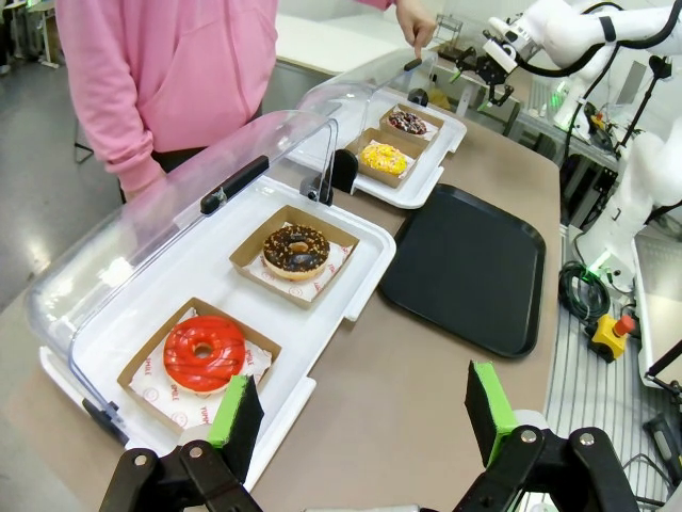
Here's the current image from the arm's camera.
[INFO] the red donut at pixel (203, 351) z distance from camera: 0.410 m.
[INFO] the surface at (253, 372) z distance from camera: 0.416 m.
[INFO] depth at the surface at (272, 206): 0.629 m.
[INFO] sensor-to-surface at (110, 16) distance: 0.396 m.
